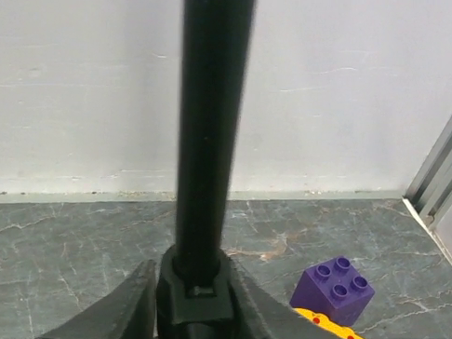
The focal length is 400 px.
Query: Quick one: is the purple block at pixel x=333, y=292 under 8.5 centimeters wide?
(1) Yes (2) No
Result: 1
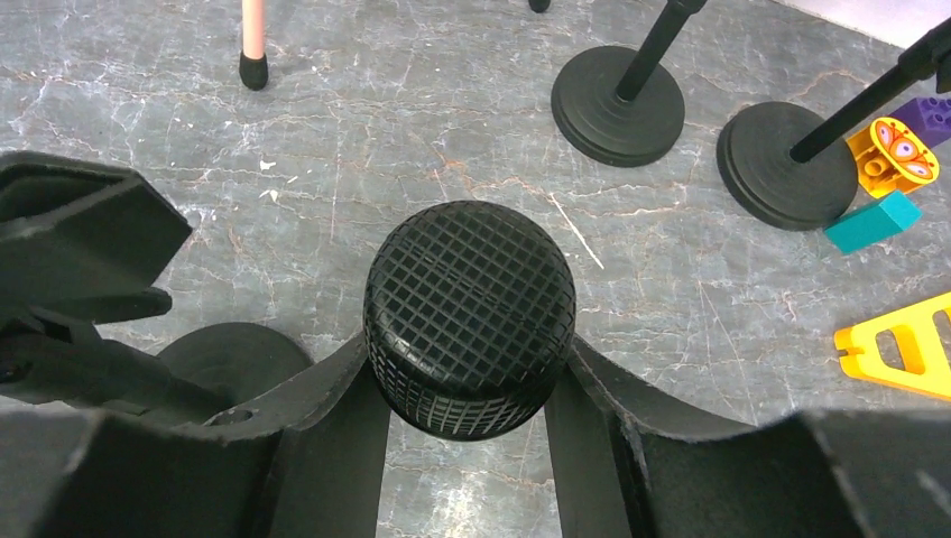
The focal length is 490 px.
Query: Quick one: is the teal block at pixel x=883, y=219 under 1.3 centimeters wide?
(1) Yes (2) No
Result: 2
